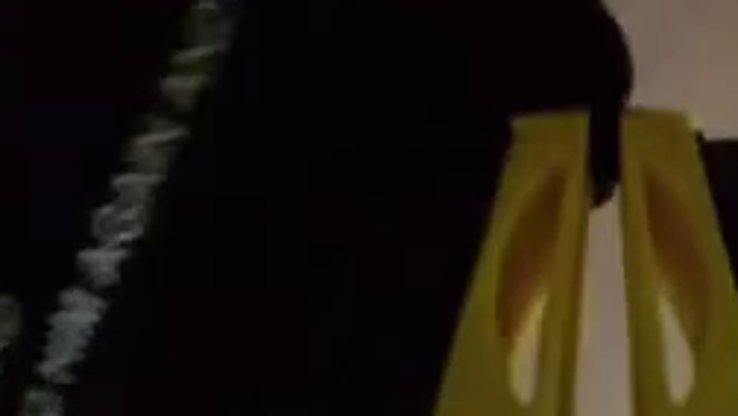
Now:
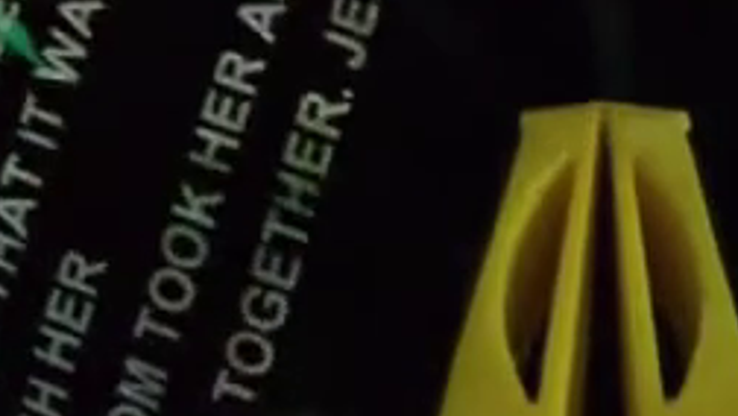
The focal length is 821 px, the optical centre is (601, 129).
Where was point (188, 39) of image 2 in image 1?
out of view
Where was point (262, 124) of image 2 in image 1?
out of view
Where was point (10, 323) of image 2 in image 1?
out of view
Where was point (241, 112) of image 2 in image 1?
out of view
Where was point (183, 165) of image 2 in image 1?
out of view
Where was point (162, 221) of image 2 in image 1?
out of view
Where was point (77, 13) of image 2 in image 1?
out of view
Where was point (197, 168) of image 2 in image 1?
out of view
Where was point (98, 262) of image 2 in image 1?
out of view
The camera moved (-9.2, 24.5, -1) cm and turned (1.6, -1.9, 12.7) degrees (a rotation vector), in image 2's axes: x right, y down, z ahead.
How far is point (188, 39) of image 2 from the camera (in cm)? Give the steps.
Same point in image 1: out of view, so can't triangulate
Depth ≈ 19.8 cm
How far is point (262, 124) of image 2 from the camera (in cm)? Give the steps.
Same point in image 1: out of view, so can't triangulate
Depth ≈ 20.0 cm
